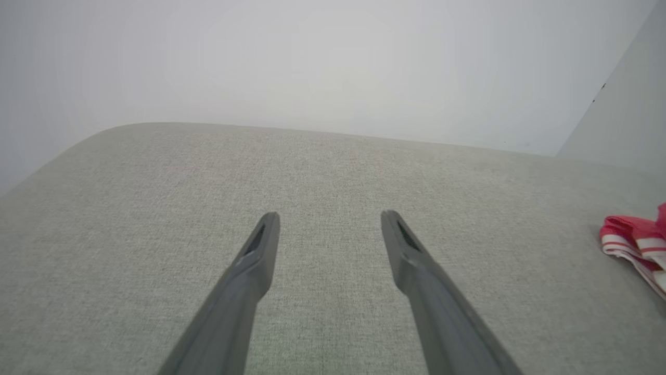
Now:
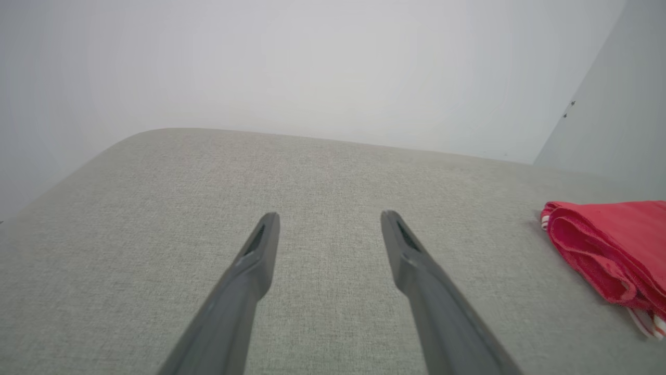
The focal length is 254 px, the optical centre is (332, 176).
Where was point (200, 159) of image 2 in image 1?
[168, 165]
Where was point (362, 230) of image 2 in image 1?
[381, 271]
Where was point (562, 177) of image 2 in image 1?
[605, 176]
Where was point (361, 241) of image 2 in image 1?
[380, 289]
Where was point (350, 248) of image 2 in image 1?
[365, 302]
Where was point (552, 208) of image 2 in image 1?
[617, 225]
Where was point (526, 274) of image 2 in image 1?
[599, 325]
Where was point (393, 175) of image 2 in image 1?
[412, 182]
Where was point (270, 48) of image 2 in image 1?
[257, 23]
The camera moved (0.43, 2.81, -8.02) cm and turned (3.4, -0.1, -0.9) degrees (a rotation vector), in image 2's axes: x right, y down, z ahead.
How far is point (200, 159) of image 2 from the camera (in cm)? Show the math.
Same point in image 1: (168, 165)
Lens distortion: small
With the camera's turn undone = (168, 165) rotated by (-3.4, 0.1, 0.9) degrees = (169, 178)
Parallax in x = 169 - 200 = -31 px
Pixels from centre = 169 - 332 = -163 px
Depth = (focal length * move right - pixels from centre * move ahead) / parallax = (254 * 0.43 - (-163) * (-8.02)) / (-31) = (109.22 - 1307.26) / (-31) = -1198.04 / (-31) = 38.6 cm
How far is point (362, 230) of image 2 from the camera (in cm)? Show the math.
Same point in image 1: (381, 271)
Lens distortion: small
With the camera's turn undone = (381, 271) rotated by (-3.4, 0.1, 0.9) degrees = (381, 289)
Parallax in y = 289 - 230 = 59 px
Pixels from centre = 289 - 176 = 113 px
Depth = (focal length * move down - pixels from centre * move ahead) / parallax = (254 * 2.81 - 113 * (-8.02)) / 59 = (713.74 - (-906.26)) / 59 = 1620 / 59 = 27.5 cm
